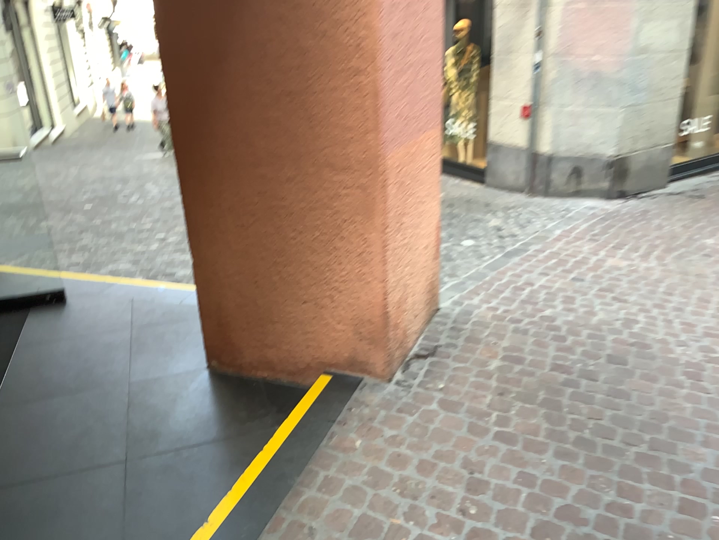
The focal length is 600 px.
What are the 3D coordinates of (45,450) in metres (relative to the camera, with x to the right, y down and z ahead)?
(-1.30, 0.76, 2.54)

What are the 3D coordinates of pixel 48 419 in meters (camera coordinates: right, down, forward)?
(-1.40, 0.68, 2.75)

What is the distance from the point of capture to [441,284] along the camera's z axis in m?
3.89

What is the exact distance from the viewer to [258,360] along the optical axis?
289 cm

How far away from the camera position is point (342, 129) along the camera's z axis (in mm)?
2303

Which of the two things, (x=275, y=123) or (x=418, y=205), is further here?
(x=418, y=205)

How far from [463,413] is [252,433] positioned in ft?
2.95

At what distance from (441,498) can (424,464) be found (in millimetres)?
184

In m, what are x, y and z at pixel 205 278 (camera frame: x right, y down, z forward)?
(-0.69, 0.04, 2.81)

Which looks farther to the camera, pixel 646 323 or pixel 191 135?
pixel 646 323

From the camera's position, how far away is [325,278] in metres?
2.57

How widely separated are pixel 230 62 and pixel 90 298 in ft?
7.70

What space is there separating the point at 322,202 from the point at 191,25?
856 millimetres

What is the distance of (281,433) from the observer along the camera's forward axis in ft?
7.76

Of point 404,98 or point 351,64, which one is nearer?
point 351,64

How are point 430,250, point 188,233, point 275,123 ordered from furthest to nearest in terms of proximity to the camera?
point 430,250 → point 188,233 → point 275,123

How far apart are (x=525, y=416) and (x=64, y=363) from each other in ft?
7.81

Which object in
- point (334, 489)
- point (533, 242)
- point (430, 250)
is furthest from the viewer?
point (533, 242)

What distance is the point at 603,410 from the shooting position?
253cm

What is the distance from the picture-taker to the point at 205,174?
2.60m

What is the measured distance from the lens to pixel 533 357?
9.82ft

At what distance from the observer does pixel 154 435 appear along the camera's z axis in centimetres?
260

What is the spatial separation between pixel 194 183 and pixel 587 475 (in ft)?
6.42
